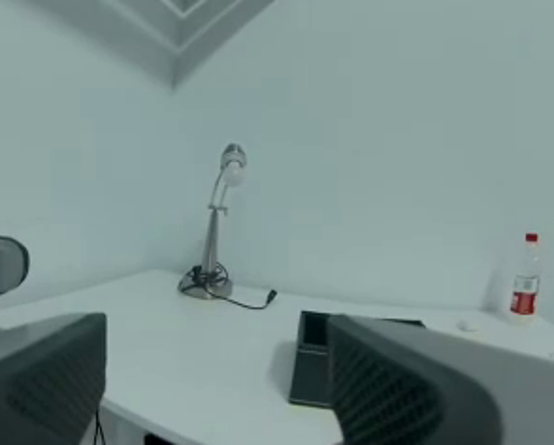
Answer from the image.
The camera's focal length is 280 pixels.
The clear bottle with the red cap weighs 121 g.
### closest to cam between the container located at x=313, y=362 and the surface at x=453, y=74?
the container located at x=313, y=362

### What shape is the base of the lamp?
The base of the lamp is round.

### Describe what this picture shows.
A gripper's two dark textured fingers reach over a white table that holds a desk lamp with a cord, a black box-like object and a clear bottle with a red cap, against a pale wall.

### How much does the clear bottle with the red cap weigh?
121 g

